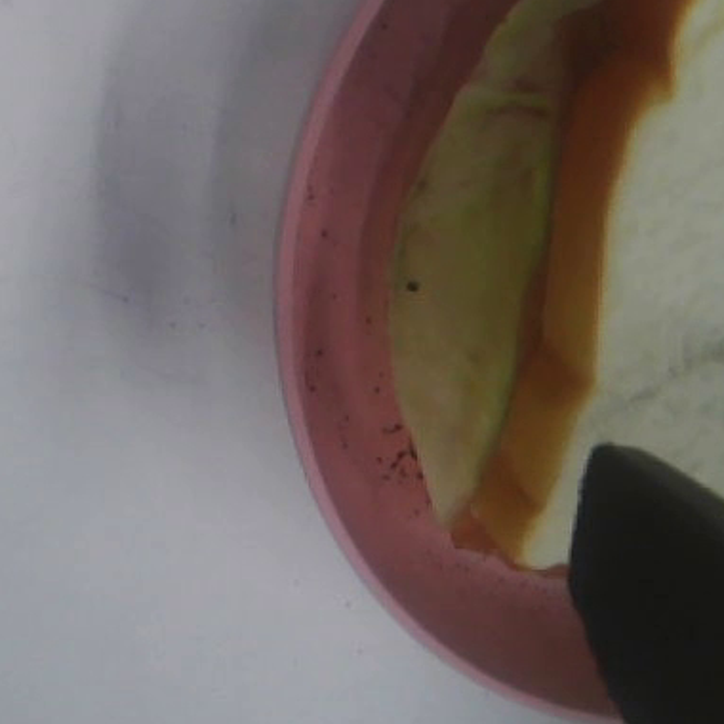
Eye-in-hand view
Assuming the gripper stays put, which way should the sandwich located at (686, 229) be moved to align with it? Answer left or right.
left
Picture the gripper moving 4 cm forward the way it points: would its fingertips end up past the round pink plate located at (330, 324)?
nope
If the round pink plate located at (330, 324) were picked up and set down at the sandwich located at (686, 229), which way would it have moved across the image: left or right?
right
Is 4 cm forward too short, in the sense that the gripper's fingertips would stop short of the sandwich located at (686, 229)?
yep
